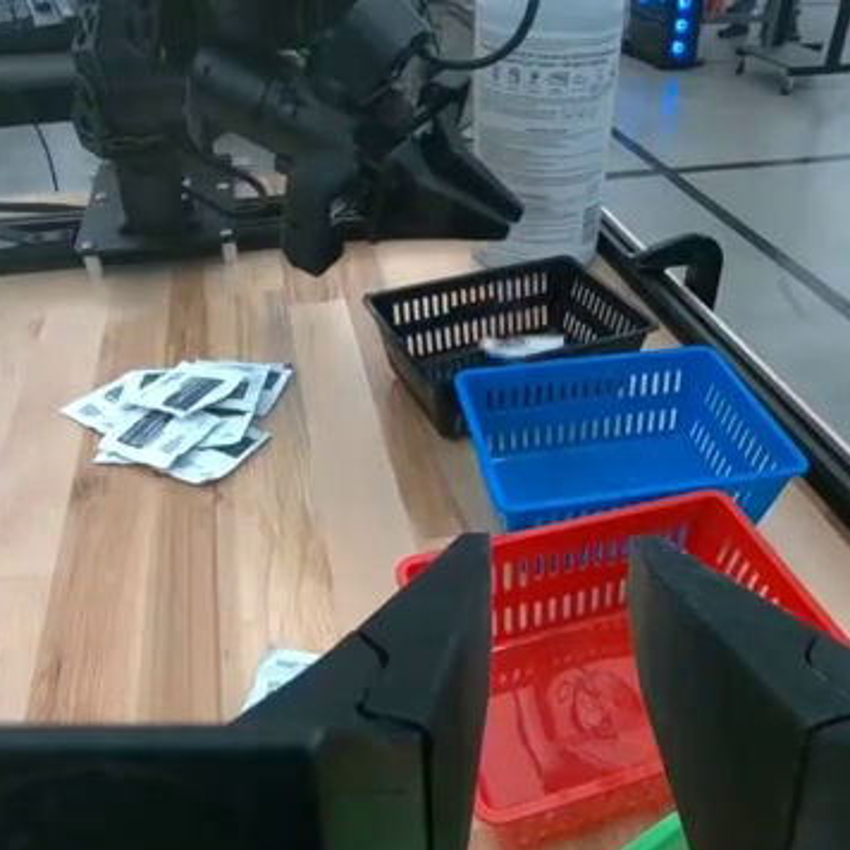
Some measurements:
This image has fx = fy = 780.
left/right shift for the red basket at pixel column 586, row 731 - right: 1 inch
